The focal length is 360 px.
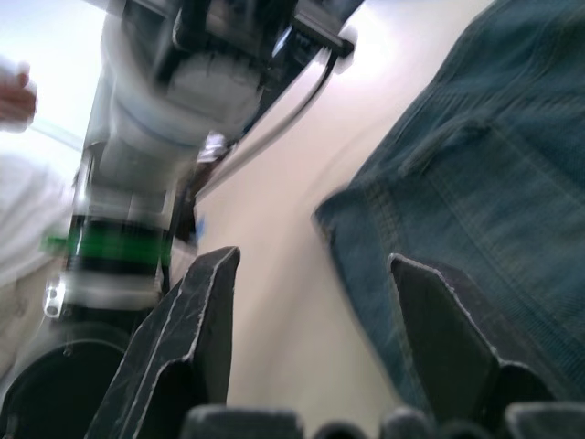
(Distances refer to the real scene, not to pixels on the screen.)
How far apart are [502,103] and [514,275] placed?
12.6 centimetres

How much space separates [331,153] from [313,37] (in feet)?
0.731

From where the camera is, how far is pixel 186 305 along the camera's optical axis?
0.217 ft

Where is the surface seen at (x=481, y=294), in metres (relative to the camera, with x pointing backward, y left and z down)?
(-0.069, -0.037, 0.015)

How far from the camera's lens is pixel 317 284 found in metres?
0.259

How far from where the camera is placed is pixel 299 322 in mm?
249

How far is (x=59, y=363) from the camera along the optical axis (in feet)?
0.556

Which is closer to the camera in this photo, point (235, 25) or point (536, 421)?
point (536, 421)

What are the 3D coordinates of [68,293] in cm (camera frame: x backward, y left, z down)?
(-19.2, 12.1, 4.1)

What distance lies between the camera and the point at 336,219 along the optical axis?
255 millimetres

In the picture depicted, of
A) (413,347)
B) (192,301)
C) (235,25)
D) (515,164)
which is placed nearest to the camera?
(192,301)

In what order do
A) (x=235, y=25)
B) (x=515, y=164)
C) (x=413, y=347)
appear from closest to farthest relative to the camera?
1. (x=413, y=347)
2. (x=235, y=25)
3. (x=515, y=164)

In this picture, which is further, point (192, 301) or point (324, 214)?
point (324, 214)

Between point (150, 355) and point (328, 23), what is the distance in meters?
0.128

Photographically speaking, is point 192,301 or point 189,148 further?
point 189,148

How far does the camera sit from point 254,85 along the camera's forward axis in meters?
0.146

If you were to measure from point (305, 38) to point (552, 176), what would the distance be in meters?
0.130

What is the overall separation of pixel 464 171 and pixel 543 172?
0.129ft

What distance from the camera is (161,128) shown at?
0.166 meters

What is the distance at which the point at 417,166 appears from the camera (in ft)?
0.749

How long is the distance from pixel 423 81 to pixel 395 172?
122 mm

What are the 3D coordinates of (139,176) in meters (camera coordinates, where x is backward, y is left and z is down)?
(-0.203, 0.087, -0.023)

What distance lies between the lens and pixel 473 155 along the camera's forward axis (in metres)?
0.205
